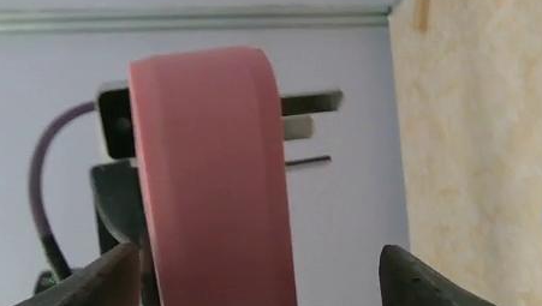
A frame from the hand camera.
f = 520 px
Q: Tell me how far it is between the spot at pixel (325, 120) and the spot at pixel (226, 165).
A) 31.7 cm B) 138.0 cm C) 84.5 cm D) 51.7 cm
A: C
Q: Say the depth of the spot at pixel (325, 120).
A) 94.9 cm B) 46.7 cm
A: A
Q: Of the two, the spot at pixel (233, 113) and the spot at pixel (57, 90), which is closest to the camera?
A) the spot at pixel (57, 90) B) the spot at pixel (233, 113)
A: B
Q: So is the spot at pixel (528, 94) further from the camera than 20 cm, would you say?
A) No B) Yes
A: B
